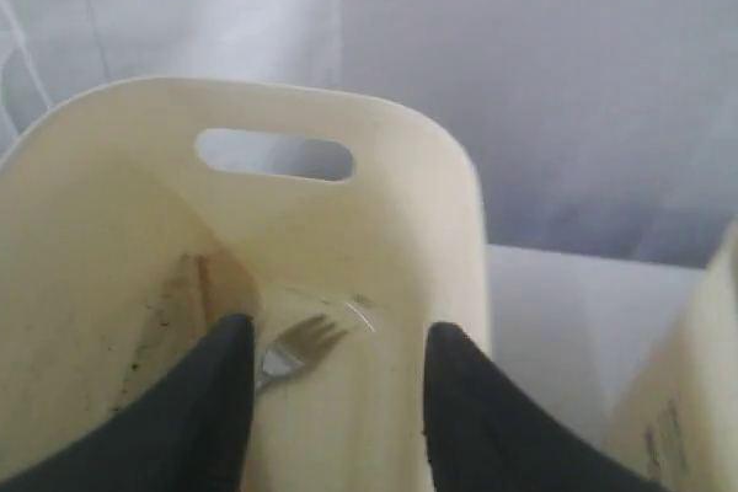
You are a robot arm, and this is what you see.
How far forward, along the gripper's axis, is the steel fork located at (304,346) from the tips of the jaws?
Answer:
approx. 19.9cm
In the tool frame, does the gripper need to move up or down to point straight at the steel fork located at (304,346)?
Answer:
down
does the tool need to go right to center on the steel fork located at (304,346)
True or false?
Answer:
false
